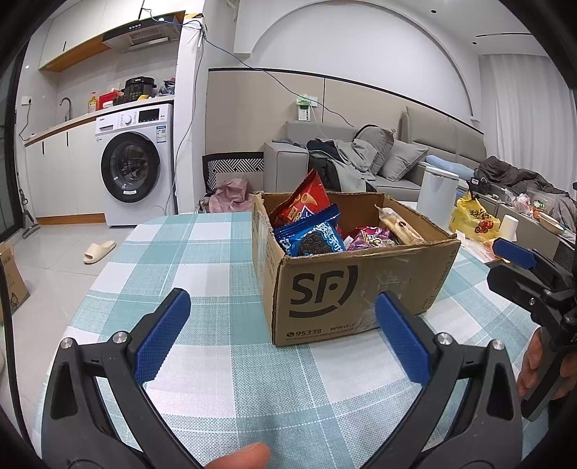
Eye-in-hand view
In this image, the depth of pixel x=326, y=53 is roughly 2.22 m.
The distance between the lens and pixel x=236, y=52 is 2.17 m.
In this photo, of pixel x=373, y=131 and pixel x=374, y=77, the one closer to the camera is pixel x=373, y=131.
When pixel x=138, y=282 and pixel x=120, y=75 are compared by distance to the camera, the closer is pixel x=138, y=282.
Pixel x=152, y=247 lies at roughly 0.42 m from the camera.
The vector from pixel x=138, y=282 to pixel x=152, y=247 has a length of 0.12 m.
